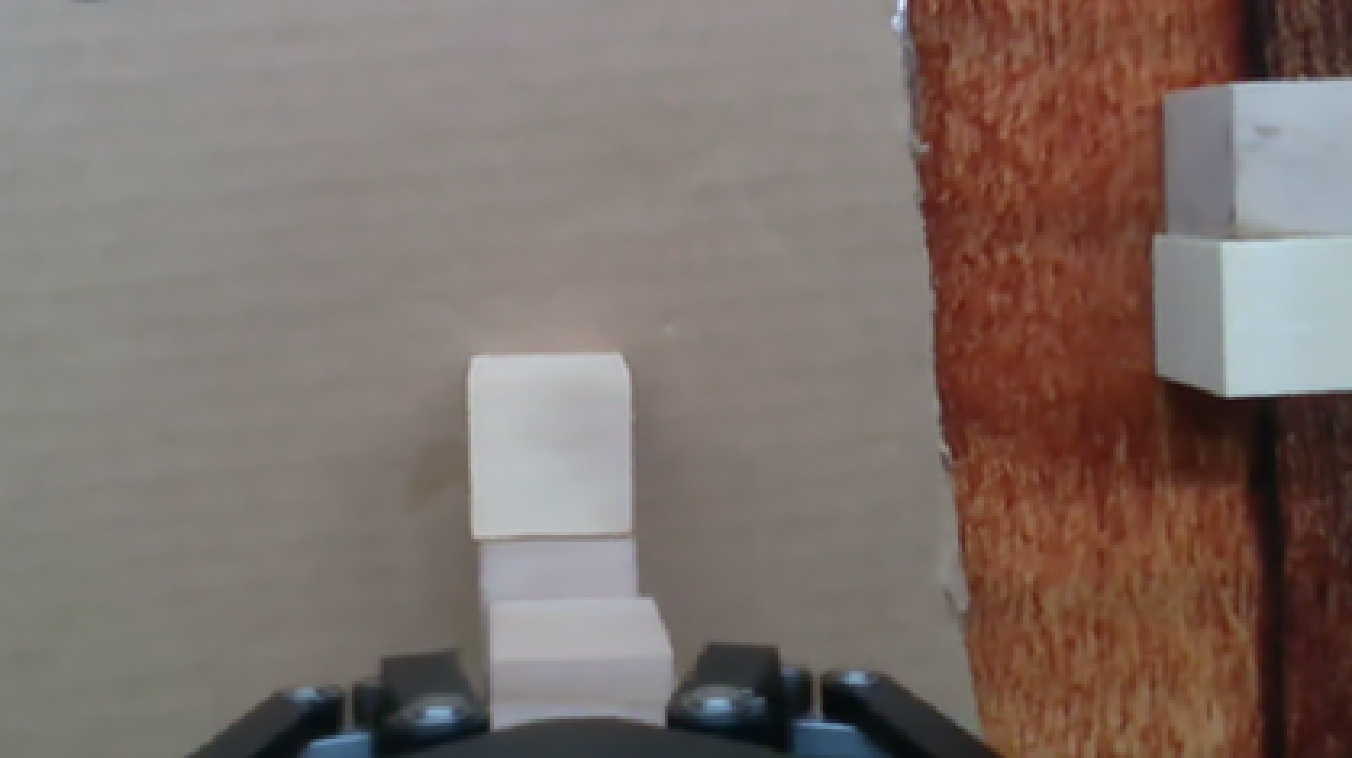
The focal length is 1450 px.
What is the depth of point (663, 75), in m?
0.292
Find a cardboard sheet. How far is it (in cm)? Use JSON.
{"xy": [46, 266], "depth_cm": 28.7}
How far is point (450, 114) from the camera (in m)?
0.289
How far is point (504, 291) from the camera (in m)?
0.292
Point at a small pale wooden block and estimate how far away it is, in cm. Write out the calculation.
Location: (546, 398)
Opposite edges: (550, 356), (550, 537)
Apparent span = 537 - 356 = 181 px
Actual span: about 3.3 cm
Depth = focal length * actual span / apparent span = 1450 * 3.3 / 181 = 26.4 cm
